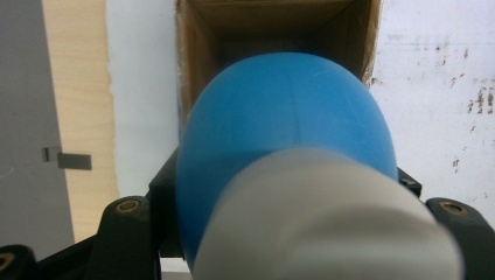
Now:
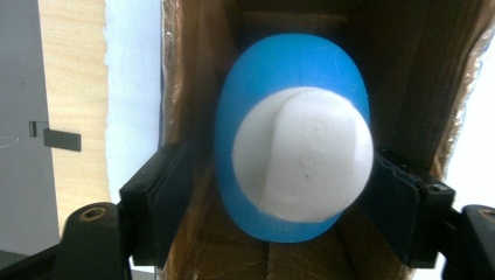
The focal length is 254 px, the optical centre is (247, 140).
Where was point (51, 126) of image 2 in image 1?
[64, 150]
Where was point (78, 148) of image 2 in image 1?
[89, 167]
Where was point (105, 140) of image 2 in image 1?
[114, 158]
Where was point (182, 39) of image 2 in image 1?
[188, 82]
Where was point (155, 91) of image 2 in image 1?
[155, 112]
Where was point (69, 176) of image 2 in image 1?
[82, 193]
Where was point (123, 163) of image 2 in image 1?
[131, 177]
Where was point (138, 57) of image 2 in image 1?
[138, 85]
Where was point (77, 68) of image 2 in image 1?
[85, 98]
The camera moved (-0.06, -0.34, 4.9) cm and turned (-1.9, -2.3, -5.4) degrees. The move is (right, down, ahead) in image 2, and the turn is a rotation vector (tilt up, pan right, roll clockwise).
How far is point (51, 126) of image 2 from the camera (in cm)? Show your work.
Same point in image 1: (64, 150)
Lens distortion: small
Corrected for the turn = (64, 150) rotated by (1.9, 2.3, 5.4) degrees = (79, 125)
Parallax in x = 79 - 51 = 28 px
Pixels from centre = 79 - 247 = -168 px
Depth = (focal length * move right - pixels from centre * move ahead) / parallax = (254 * (-0.06) - (-168) * 4.9) / 28 = (-15.24 - (-823.2)) / 28 = 807.96 / 28 = 28.9 cm
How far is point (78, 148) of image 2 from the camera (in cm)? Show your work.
Same point in image 1: (89, 167)
Lens distortion: small
Corrected for the turn = (89, 167) rotated by (1.9, 2.3, 5.4) degrees = (102, 144)
Parallax in x = 102 - 78 = 24 px
Pixels from centre = 102 - 247 = -145 px
Depth = (focal length * move right - pixels from centre * move ahead) / parallax = (254 * (-0.06) - (-145) * 4.9) / 24 = (-15.24 - (-710.5)) / 24 = 695.26 / 24 = 29.0 cm
